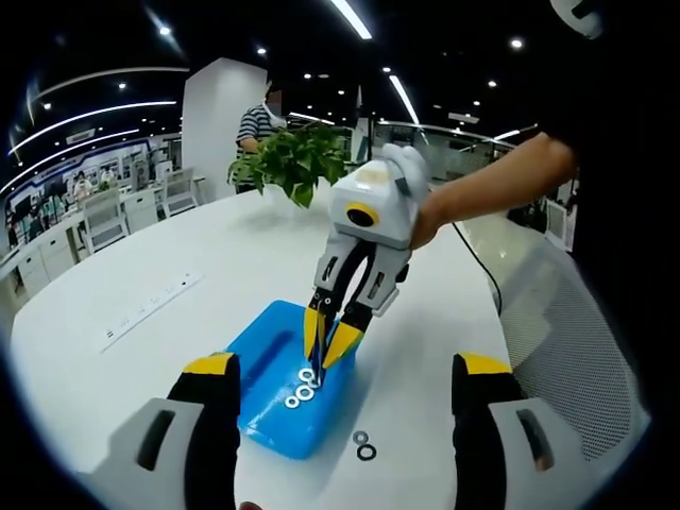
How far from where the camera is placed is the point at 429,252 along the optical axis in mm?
571

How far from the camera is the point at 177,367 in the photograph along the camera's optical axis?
20.7 centimetres

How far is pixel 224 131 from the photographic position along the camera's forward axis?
2.415m

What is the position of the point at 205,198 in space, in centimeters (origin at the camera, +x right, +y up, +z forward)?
(-191.8, 80.5, 259.0)

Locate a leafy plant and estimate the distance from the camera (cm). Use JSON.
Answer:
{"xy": [292, 159], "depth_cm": 59.9}

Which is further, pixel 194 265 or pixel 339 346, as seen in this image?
pixel 194 265

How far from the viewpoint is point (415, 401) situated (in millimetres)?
206

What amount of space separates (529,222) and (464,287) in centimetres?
507.0

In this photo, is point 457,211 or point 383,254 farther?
point 457,211

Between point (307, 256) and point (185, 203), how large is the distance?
2531 mm

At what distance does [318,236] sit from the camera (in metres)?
0.631

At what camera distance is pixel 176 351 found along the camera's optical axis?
22.9 cm

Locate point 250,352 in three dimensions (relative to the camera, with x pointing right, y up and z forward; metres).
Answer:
(-0.111, -0.111, 0.229)

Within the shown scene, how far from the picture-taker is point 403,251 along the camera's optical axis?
0.667 ft

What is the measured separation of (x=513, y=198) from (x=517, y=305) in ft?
0.778

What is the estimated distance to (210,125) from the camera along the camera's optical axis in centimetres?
226.1

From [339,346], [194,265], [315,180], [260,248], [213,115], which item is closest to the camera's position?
[339,346]

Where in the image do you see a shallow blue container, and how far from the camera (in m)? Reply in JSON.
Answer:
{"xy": [267, 362], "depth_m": 0.243}

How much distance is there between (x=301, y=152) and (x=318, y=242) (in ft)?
0.877
